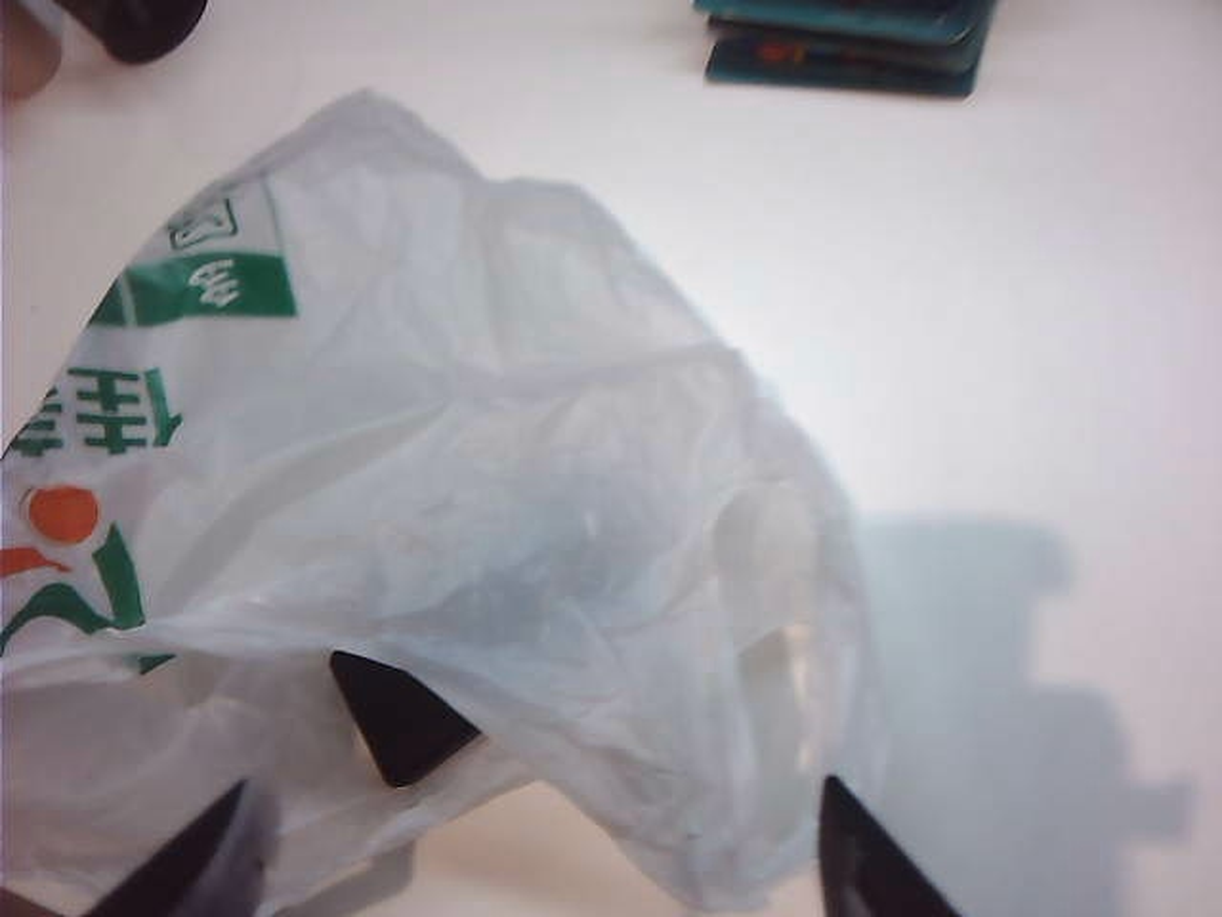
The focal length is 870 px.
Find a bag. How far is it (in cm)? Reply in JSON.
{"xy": [388, 411], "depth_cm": 26.5}
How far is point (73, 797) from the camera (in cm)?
29.9
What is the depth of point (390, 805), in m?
0.385
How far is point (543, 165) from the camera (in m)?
0.459
